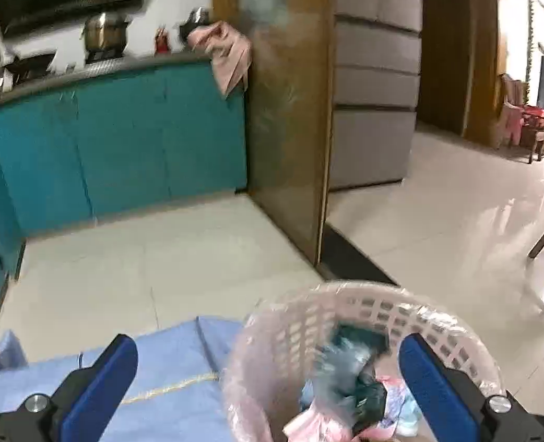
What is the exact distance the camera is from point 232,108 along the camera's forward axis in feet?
5.04

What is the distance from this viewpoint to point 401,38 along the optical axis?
1.54 m

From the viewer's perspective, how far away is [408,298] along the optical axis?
36.2cm

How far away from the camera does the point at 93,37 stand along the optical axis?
1238mm

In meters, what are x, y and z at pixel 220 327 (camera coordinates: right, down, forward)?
(-0.067, 0.136, 0.391)

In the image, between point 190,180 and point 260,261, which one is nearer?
point 260,261

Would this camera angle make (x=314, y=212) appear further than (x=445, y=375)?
Yes

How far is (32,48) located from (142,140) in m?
1.00

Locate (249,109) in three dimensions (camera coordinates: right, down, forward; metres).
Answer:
(-0.114, -0.569, 1.570)

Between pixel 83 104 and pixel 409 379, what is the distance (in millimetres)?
1563

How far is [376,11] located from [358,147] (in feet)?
2.65

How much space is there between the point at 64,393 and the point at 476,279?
143.7cm

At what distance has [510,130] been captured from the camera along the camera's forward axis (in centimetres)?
308.8

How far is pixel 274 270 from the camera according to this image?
1218mm

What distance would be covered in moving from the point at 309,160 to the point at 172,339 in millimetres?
867

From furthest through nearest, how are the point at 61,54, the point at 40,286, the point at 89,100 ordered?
the point at 61,54 → the point at 89,100 → the point at 40,286

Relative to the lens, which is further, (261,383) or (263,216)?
(263,216)

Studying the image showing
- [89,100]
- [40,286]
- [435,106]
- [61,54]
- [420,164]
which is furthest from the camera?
[435,106]

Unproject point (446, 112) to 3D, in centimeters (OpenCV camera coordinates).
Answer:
(229.6, -148.0, 364.3)

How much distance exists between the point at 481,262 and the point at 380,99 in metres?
1.03

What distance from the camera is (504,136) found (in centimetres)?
317.9

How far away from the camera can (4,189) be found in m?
1.15

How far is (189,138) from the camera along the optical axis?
151.9 cm
